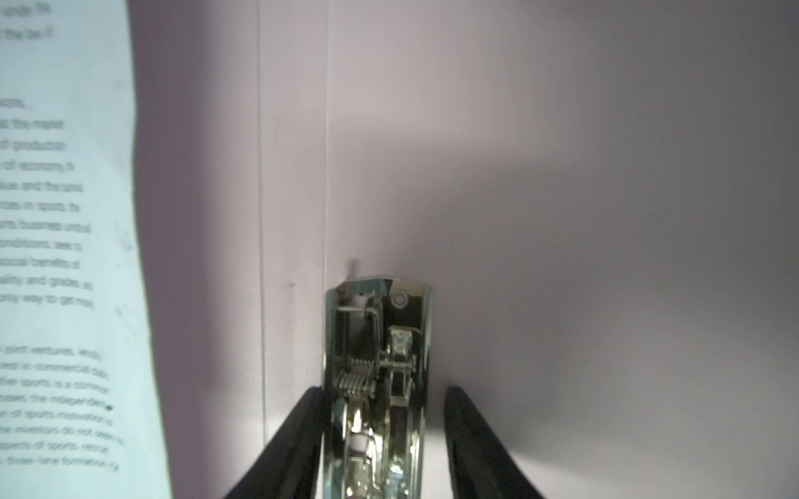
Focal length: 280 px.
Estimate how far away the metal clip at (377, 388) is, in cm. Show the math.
True size ≈ 3.2 cm
Edge pixels: (325, 387), (426, 390)
Apparent size = √((426 − 325)² + (390 − 387)²) = 101 px
Depth = focal length × true size / apparent size = 280 × 3.2 / 101 = 8.9 cm
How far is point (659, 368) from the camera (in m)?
0.087
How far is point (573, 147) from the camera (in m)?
0.080
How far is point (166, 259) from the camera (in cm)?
9.1
